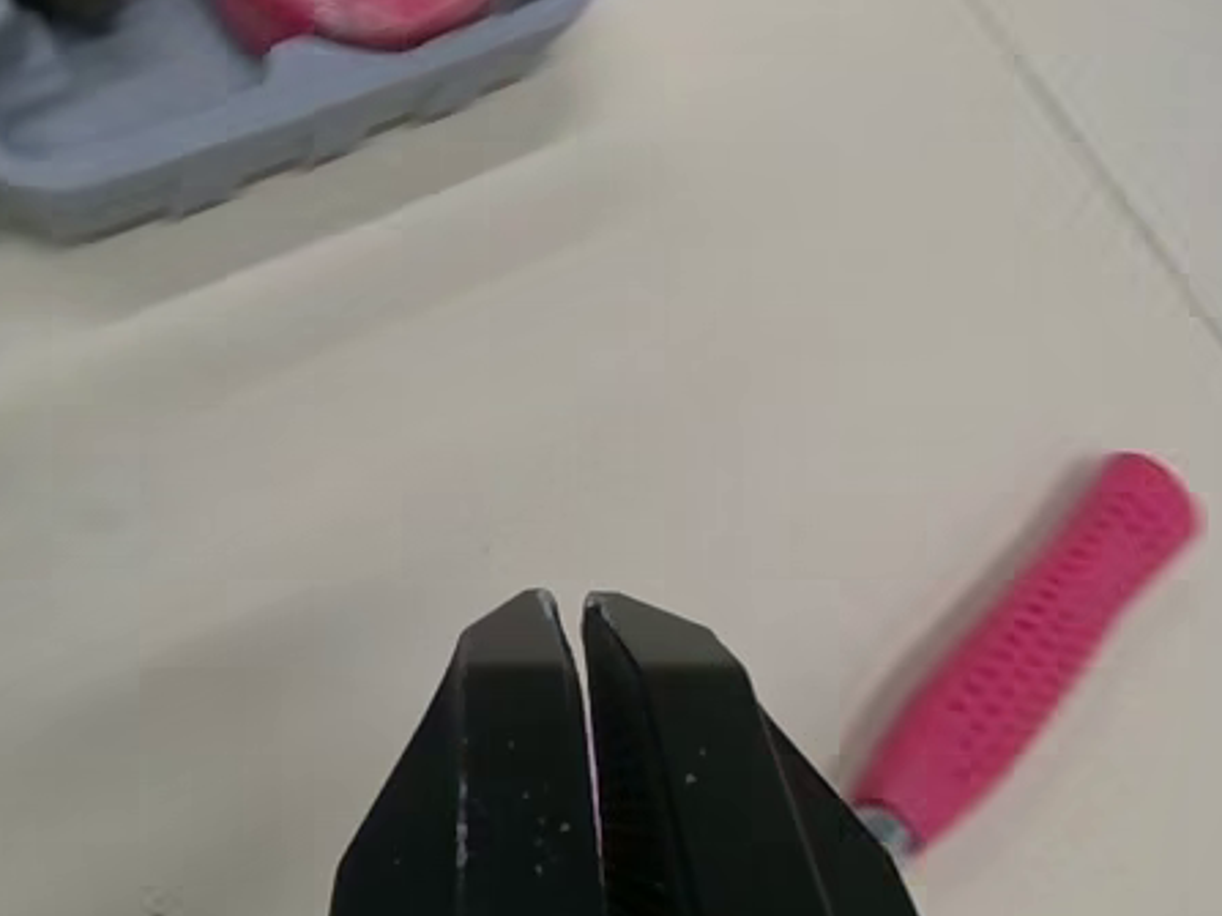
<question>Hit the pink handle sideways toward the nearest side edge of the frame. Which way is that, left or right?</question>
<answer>Right</answer>
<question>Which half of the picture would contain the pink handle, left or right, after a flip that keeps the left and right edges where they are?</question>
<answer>Right</answer>
